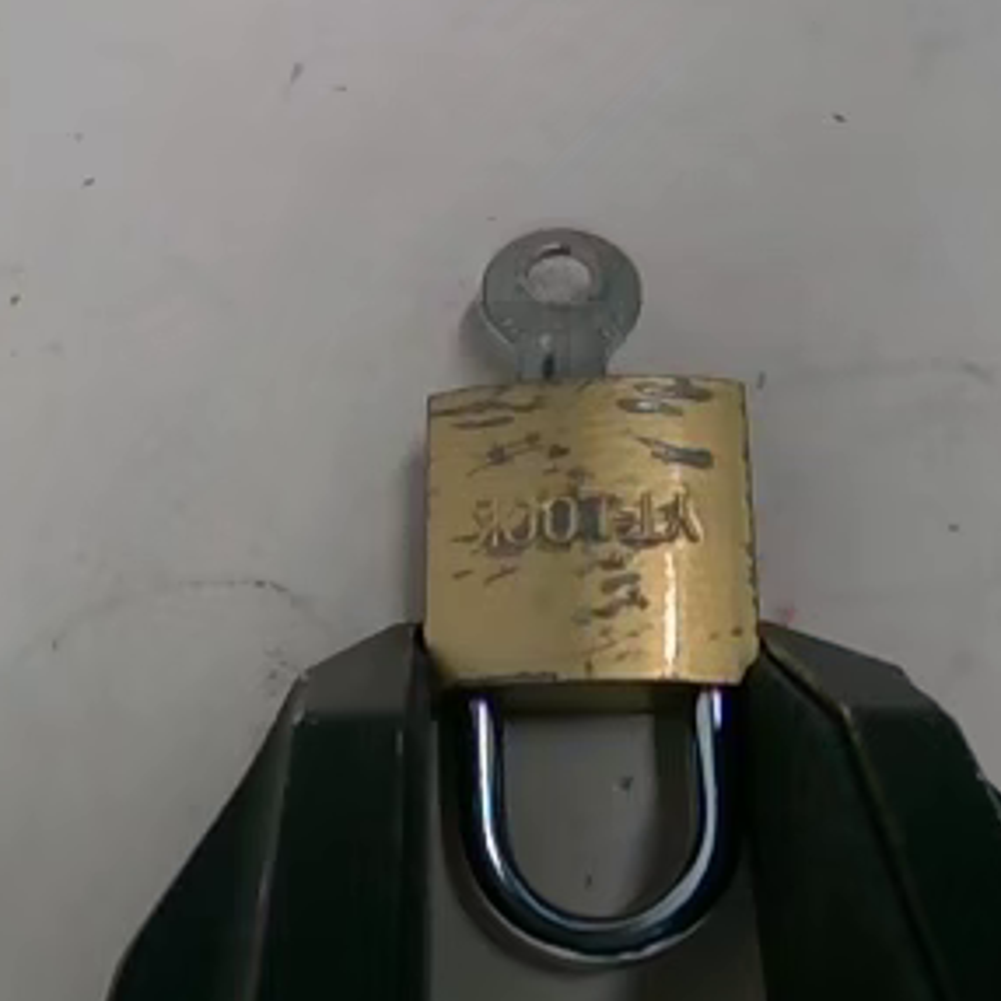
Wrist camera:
The padlock @ (586, 491) is how far from the camera in cm? No need to be exact. Answer: In camera coordinates, the padlock @ (586, 491) has a depth of 9 centimeters.
Hey, how wide's the padlock @ (586, 491) in cm? No need to be exact. Answer: A grasp on the padlock @ (586, 491) requires a jaw opening of about 2 centimeters.
What length does the padlock @ (586, 491) have in cm? No need to be exact. Answer: Measured along its longest side, the padlock @ (586, 491) is about 5 centimeters.
